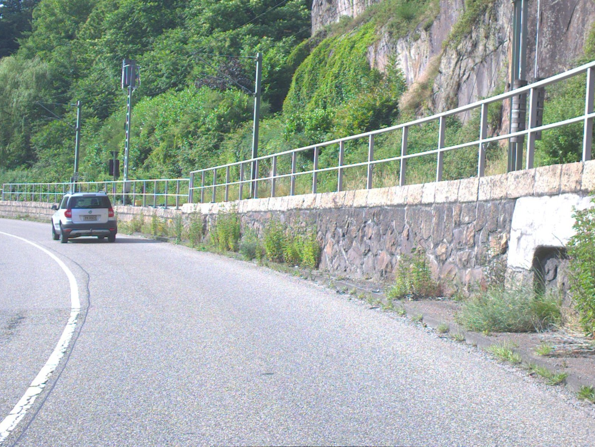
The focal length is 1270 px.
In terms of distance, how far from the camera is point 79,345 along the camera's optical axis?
533 inches

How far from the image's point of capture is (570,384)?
9964mm

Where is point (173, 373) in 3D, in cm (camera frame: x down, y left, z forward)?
(133, 110, 1137)

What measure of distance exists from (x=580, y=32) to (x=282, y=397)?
31.4 meters

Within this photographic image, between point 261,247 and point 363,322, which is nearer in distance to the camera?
point 363,322

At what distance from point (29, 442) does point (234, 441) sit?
50.9 inches

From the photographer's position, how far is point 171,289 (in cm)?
2138

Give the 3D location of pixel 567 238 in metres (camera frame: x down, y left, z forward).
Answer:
(0.15, -2.81, 13.22)

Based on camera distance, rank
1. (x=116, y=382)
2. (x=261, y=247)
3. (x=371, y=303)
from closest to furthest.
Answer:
(x=116, y=382)
(x=371, y=303)
(x=261, y=247)

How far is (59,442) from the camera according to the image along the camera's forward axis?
8.18 meters

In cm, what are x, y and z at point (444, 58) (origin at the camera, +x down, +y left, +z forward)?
(-657, -589, 5098)

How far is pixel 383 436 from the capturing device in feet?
27.2

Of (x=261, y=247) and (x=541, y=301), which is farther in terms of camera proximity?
(x=261, y=247)

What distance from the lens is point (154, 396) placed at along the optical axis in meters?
10.1

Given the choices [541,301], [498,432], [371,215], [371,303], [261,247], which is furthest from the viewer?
[261,247]

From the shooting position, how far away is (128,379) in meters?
11.1

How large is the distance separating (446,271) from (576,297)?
5.00 m

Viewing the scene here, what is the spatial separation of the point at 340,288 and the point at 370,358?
8.76m

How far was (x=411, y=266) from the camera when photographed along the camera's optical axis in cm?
1809

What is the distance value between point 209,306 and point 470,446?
34.3ft

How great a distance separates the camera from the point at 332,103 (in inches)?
2784

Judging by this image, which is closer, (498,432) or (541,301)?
(498,432)

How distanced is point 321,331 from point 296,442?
21.8ft
